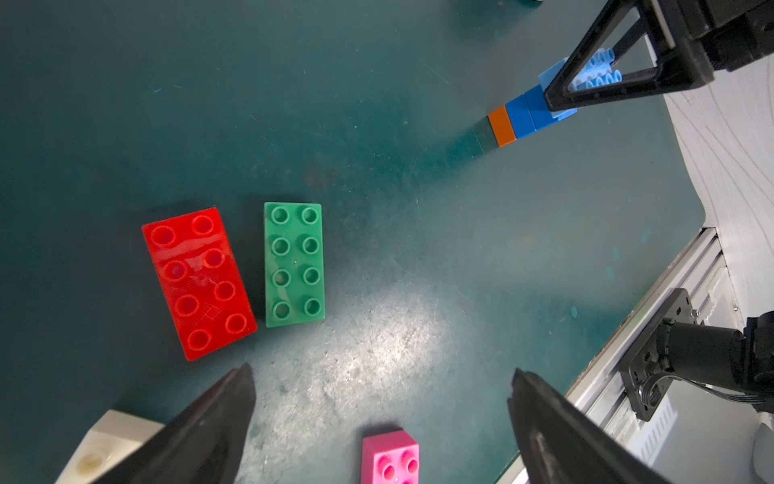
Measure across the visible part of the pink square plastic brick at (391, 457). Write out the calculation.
Physical span ≈ 3.4 cm
Opposite edges: (362, 457), (419, 457)
Apparent span = 419 − 362 = 57 px
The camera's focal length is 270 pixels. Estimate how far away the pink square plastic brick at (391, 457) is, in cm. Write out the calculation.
Depth = focal length × physical span ÷ apparent span = 270 × 3.4 ÷ 57 = 16.1 cm
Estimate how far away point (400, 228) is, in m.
0.202
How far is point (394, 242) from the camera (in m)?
0.198
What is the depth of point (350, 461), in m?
0.168
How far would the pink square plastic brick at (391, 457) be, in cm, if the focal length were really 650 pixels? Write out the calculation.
Depth = focal length × physical span ÷ apparent span = 650 × 3.4 ÷ 57 = 38.8 cm
